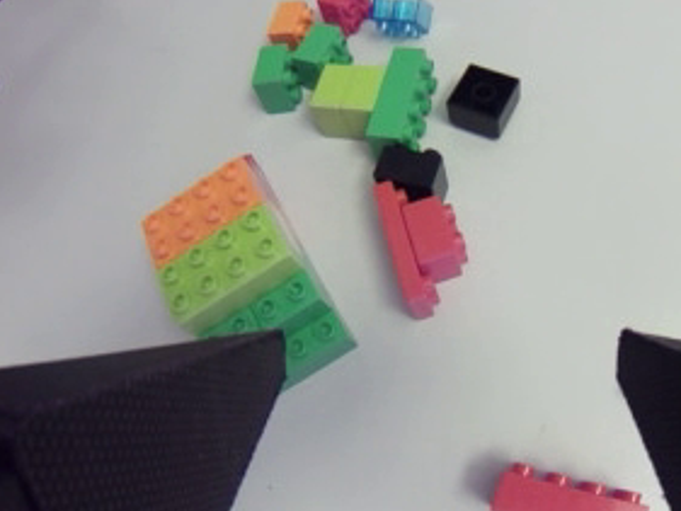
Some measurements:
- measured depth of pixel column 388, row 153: 27.2 cm
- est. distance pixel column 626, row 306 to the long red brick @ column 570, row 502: 10.2 cm
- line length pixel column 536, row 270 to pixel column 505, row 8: 18.6 cm
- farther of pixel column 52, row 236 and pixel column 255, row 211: pixel column 52, row 236
